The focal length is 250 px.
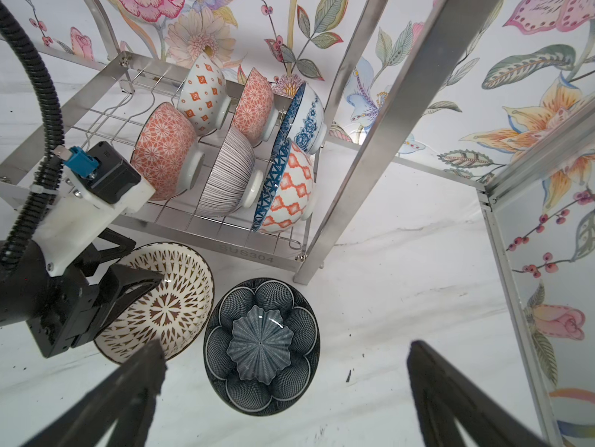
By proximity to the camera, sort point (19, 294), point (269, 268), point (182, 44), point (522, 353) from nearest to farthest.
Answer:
point (19, 294) < point (269, 268) < point (522, 353) < point (182, 44)

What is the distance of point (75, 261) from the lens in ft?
0.620

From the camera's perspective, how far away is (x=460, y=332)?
36.3 centimetres

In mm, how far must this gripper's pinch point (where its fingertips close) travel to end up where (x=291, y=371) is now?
191

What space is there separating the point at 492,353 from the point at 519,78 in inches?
15.46

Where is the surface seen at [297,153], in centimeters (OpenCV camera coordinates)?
(-0.1, -7.2, 27.1)

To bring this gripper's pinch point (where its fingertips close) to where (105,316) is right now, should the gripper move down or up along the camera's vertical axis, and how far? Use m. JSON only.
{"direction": "down", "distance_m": 0.028}

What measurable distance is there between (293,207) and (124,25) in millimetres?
501

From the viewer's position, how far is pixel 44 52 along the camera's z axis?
482mm

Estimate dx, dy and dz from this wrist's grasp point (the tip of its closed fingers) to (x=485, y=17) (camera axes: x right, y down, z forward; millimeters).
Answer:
(83, -124, 6)

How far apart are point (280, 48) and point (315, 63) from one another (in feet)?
0.219

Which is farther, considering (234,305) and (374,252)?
(374,252)

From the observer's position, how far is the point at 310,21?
399 mm

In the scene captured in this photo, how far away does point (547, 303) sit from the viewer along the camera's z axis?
42.9cm

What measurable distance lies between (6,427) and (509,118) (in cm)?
76.7

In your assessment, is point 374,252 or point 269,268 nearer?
point 269,268

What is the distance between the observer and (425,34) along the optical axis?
110 millimetres

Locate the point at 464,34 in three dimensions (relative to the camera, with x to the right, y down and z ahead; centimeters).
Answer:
(7.1, -7.6, 10.8)

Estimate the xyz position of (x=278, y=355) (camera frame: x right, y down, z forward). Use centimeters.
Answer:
(-2.2, 13.6, 28.2)

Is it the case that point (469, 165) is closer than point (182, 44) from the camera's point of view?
No

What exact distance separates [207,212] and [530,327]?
0.542 meters

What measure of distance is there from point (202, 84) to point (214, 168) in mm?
141

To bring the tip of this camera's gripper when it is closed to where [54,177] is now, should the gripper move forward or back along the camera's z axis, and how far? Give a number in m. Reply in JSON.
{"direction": "forward", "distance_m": 0.047}

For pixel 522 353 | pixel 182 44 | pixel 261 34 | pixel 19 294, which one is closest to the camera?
pixel 19 294

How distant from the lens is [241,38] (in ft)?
1.419

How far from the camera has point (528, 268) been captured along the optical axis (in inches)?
18.46

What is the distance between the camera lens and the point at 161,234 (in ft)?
0.932
